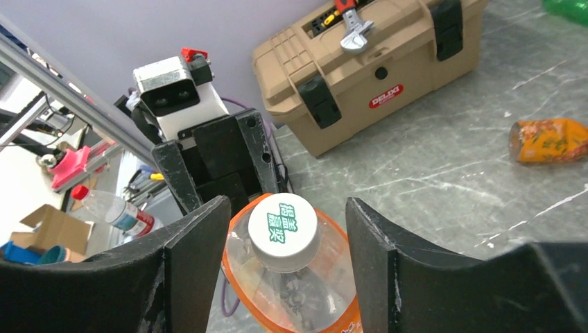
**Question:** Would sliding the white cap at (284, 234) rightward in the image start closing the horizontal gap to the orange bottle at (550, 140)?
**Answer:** Yes

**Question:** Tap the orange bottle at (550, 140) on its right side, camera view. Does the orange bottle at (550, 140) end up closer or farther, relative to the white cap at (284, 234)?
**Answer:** Closer

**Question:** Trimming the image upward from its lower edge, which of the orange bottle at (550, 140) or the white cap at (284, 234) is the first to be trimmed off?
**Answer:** The white cap

